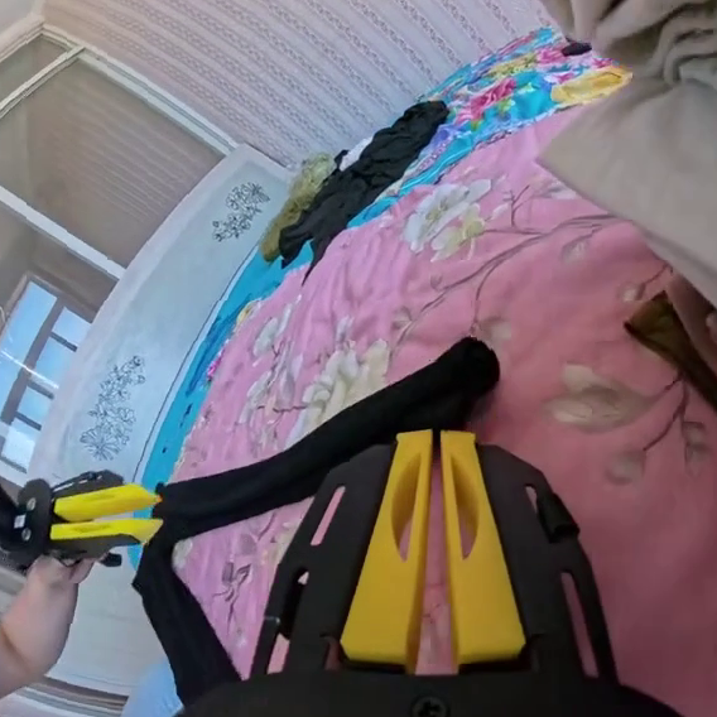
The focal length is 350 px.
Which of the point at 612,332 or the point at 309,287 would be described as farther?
the point at 309,287

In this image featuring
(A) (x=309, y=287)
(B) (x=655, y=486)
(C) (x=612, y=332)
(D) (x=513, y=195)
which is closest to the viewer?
(B) (x=655, y=486)

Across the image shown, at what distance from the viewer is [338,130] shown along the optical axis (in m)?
1.61

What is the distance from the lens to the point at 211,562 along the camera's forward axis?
1.350 ft

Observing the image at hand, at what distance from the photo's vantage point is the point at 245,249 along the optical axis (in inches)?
67.20

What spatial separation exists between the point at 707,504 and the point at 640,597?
0.05 metres

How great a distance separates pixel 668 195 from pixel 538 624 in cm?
10.7

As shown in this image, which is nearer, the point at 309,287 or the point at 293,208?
the point at 309,287

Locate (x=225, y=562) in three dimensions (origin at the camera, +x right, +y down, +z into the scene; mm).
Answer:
(-175, 238, 380)

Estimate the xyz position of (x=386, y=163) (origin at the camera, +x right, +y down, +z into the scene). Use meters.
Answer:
(0.046, -0.434, 0.743)

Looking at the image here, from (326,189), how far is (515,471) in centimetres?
108.7

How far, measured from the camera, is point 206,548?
444mm

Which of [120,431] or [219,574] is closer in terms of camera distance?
[219,574]

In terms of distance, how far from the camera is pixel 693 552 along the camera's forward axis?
7.8 centimetres

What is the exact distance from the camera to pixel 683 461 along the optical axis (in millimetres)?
101

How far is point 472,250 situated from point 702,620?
0.30 m

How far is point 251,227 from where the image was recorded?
68.50 inches

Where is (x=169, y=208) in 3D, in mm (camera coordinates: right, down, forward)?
(-968, -780, 1659)

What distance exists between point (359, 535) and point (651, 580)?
117 millimetres

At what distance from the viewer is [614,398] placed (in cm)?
14.2

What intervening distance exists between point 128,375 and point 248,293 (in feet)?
1.94

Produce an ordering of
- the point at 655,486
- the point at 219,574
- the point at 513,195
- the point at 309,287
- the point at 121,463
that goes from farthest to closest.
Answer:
the point at 121,463 → the point at 309,287 → the point at 219,574 → the point at 513,195 → the point at 655,486

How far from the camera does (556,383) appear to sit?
172 mm
